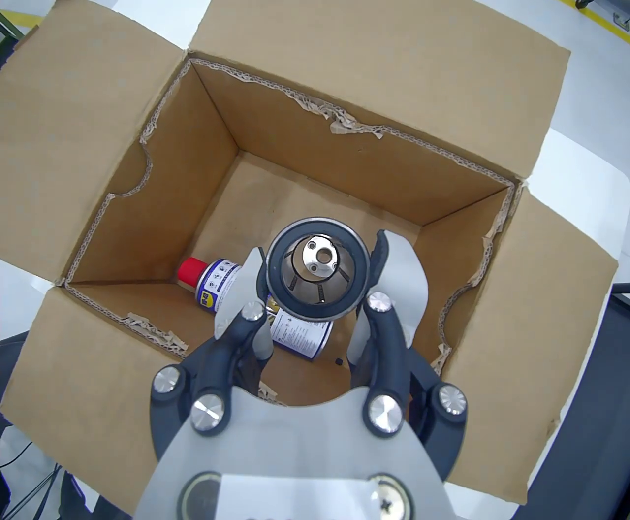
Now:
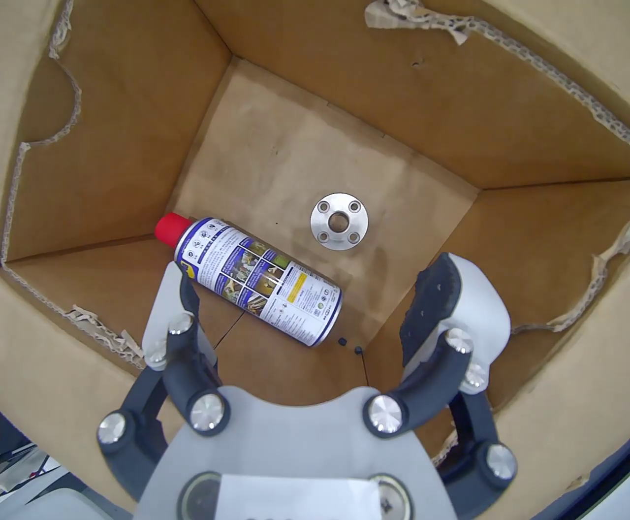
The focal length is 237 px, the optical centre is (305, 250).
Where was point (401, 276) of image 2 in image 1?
hidden
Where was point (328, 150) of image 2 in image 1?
[310, 208]
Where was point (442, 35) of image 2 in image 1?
[370, 135]
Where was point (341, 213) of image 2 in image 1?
[325, 249]
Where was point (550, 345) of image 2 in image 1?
[474, 297]
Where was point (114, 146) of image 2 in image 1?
[160, 205]
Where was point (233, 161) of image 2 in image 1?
[239, 219]
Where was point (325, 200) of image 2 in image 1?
[312, 240]
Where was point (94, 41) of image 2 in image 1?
[165, 136]
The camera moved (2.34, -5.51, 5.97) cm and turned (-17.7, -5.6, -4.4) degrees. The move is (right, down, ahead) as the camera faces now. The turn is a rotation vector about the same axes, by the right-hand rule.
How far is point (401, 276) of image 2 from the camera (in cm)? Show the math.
Match in image 1: hidden, so can't triangulate
Depth by eye ≈ 25.4 cm
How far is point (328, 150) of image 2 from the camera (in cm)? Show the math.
Match in image 1: (310, 208)
Lens distortion: small
With the camera's turn undone = (310, 208) rotated by (17.7, 5.6, 4.4) degrees = (342, 126)
Disparity in y = 126 - 150 = -24 px
Pixels from centre = 126 - 250 = -124 px
Depth = (focal length · move down - pixels from centre · move ahead) / disparity = (237 · (-5.51) - (-124) · 5.97) / (-24) = (-1305.87 - (-740.28)) / (-24) = -565.59 / (-24) = 23.6 cm
